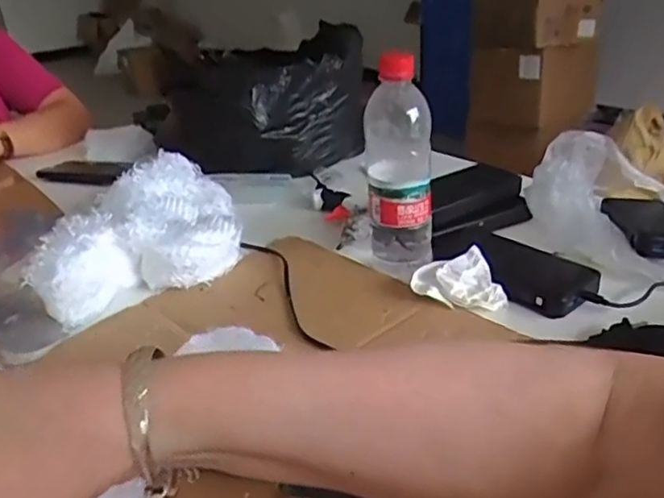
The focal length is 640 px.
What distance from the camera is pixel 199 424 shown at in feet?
0.796

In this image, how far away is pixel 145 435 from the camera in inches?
9.24

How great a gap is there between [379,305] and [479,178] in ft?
0.864

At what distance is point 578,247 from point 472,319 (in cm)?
17.7

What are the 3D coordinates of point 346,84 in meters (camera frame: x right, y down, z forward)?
(0.022, -0.253, 0.977)

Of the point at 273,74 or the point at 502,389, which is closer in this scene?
the point at 502,389

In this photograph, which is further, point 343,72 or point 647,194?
point 343,72

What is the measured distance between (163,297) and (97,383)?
0.418 metres

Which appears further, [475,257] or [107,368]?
[475,257]

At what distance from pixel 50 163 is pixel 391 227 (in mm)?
730

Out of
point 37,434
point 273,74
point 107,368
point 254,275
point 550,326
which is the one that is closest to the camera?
point 37,434

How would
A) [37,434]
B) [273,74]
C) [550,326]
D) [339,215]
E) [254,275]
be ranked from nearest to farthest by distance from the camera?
[37,434] < [550,326] < [254,275] < [339,215] < [273,74]

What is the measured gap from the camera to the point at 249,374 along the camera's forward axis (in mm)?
250

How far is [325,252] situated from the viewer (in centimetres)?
69.6

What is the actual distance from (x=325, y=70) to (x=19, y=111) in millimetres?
744

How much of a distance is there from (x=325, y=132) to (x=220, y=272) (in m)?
0.340

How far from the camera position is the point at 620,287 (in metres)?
0.606

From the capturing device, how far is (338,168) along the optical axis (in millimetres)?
979

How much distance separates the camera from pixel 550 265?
0.614m

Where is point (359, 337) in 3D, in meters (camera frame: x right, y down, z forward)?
(0.026, 0.082, 0.590)

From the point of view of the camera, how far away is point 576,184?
0.661 metres

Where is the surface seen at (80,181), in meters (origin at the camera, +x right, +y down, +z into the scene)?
(-0.376, -0.101, 0.983)

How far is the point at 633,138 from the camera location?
2.261m
